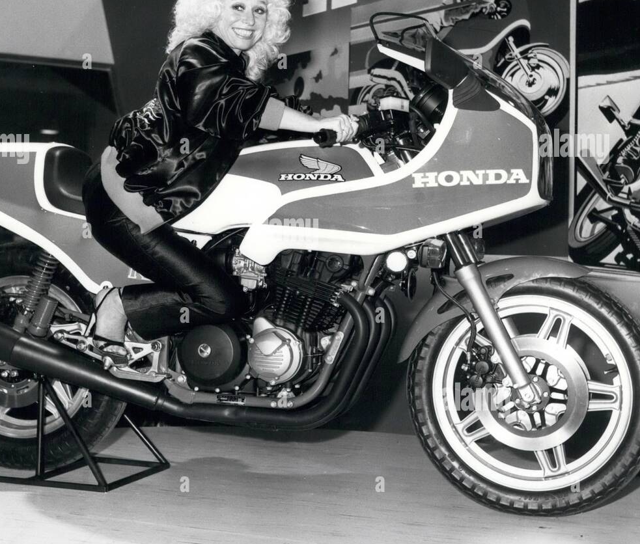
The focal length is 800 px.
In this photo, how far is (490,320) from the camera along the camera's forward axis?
7.57 ft

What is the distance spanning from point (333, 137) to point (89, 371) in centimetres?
109

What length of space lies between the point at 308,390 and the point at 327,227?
20.0 inches

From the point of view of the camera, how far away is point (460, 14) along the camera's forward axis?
109 inches

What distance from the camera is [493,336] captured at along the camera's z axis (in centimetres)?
229

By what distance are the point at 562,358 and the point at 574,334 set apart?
90cm

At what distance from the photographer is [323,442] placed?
336cm

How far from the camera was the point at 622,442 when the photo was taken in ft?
7.39

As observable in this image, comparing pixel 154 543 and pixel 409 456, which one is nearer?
pixel 154 543

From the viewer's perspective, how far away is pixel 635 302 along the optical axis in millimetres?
2942

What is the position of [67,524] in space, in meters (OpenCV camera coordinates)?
(-0.74, 0.74, 2.33)

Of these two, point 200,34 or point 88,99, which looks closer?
point 200,34

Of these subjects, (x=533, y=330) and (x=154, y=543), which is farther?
(x=533, y=330)

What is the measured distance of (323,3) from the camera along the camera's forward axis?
11.5ft

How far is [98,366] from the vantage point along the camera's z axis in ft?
8.50

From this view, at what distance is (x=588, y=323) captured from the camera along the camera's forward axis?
91.3 inches

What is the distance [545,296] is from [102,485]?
152cm

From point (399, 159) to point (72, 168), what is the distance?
1173 mm

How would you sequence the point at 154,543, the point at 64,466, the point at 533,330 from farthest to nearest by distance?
the point at 533,330 > the point at 64,466 > the point at 154,543

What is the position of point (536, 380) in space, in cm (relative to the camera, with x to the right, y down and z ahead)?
(61, 31, 230)

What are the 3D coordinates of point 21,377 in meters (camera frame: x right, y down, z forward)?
(-1.06, 0.38, 2.81)

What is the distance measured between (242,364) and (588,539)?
3.63ft

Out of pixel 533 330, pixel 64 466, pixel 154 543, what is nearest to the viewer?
pixel 154 543
